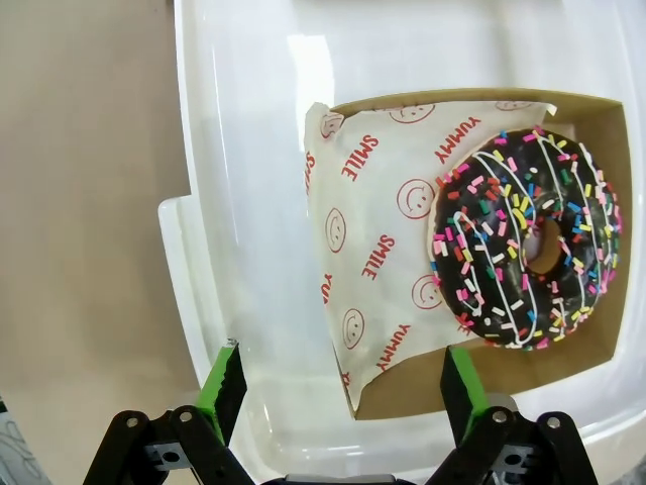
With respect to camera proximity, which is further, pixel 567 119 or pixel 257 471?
pixel 257 471

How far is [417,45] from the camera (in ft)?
0.469

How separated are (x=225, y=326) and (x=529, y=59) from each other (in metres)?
0.196

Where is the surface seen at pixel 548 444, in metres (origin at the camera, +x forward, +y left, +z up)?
(0.073, -0.059, -0.051)

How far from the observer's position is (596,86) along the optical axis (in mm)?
141

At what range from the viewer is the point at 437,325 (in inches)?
6.80

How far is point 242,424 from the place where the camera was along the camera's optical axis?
177 mm

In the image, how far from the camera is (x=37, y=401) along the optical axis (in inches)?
8.30

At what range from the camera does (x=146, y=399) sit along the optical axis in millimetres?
200

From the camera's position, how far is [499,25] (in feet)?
0.449

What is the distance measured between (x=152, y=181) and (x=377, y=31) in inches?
5.10

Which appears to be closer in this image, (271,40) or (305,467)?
(271,40)

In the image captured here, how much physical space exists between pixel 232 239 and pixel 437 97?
0.351 ft

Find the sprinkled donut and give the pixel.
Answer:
(525, 237)

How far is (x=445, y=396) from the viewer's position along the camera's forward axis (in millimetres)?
125

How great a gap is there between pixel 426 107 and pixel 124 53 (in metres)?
0.154

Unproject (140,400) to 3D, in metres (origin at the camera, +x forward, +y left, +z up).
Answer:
(0.201, 0.118, -0.096)

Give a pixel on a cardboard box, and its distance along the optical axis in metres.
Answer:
[596,345], 0.146 metres

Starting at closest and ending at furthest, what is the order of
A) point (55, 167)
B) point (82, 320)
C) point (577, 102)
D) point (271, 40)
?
point (577, 102) < point (271, 40) < point (55, 167) < point (82, 320)
